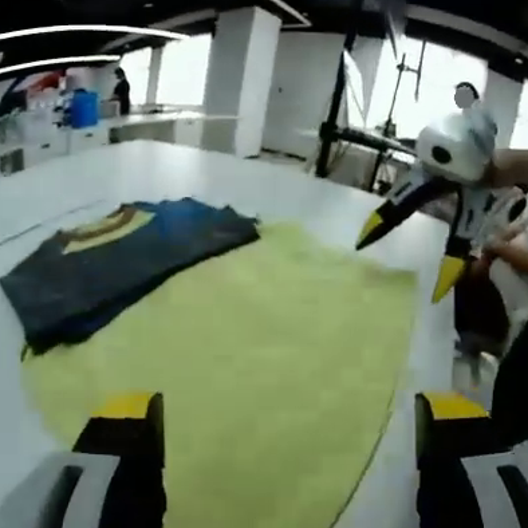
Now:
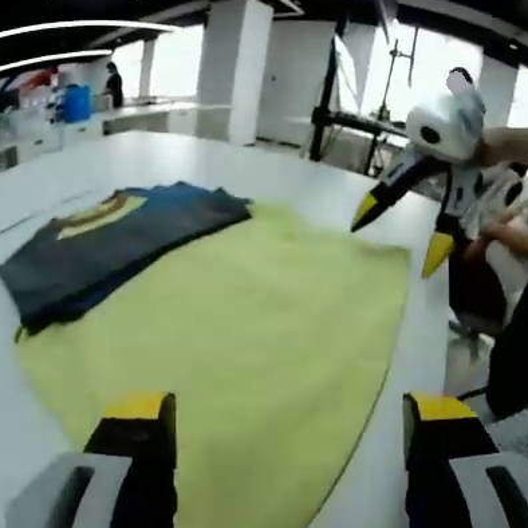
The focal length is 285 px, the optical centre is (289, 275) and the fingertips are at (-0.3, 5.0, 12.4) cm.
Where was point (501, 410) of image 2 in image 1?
[504, 439]
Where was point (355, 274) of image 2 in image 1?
[363, 297]
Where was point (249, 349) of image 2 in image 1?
[259, 374]
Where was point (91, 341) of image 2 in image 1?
[99, 363]
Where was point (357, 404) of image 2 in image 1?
[366, 427]
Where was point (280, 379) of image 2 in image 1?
[289, 404]
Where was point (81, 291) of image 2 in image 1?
[87, 311]
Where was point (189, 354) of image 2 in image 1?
[199, 380]
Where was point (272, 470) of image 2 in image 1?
[282, 491]
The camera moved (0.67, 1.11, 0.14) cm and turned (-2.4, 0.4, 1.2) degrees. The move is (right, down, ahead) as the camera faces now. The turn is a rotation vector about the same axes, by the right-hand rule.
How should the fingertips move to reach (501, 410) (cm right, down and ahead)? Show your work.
Match in image 1: (504, 439)
Lens distortion: too large to triangulate
Estimated depth ~ 13.0 cm
Right of the camera ~ 13.8 cm
Down from the camera ~ 8.7 cm
From the fingertips = (right, down, depth) - fingertips = (13.8, 8.7, 13.0) - (-0.3, 5.0, 12.4) = (14.1, 3.7, 0.6) cm
Between the fingers? no
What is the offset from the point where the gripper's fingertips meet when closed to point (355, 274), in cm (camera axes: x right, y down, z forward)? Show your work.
Match in image 1: (363, 297)
Lens distortion: small
Without the rotation = (363, 297) rotated by (2.4, -0.4, -1.2) degrees = (361, 283)
Disparity in y = 283 - 274 = 9 px, too small to triangulate
Estimated depth ~ 29.0 cm
Right of the camera ~ 6.9 cm
Down from the camera ~ -0.2 cm
From the fingertips = (right, down, depth) - fingertips = (6.9, -0.2, 29.0) - (-0.3, 5.0, 12.4) = (7.2, -5.2, 16.6) cm
Between the fingers? no
